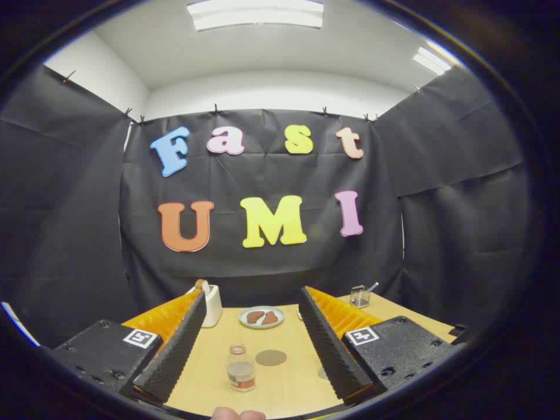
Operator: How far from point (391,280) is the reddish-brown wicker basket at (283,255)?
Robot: not found
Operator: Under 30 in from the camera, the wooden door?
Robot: no wooden door in this image
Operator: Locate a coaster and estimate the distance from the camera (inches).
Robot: (271,357), 16.3 in
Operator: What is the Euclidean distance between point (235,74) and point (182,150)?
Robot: roughly 53.1 in
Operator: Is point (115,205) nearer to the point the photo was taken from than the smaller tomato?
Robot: smaller tomato not found
